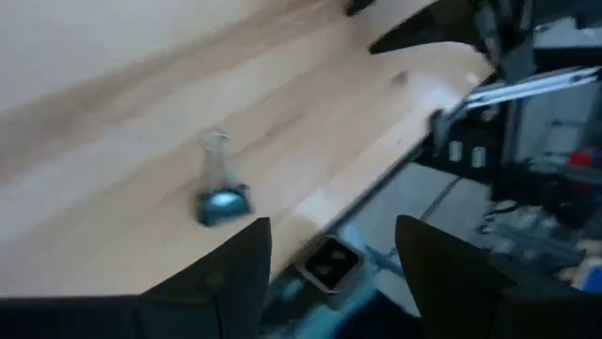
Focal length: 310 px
Relative to the end effector, the clip near (219,188) falls on the left.
Measured along the approach axis, the fingertips are short of the clip near (219,188) by 8.0 cm.
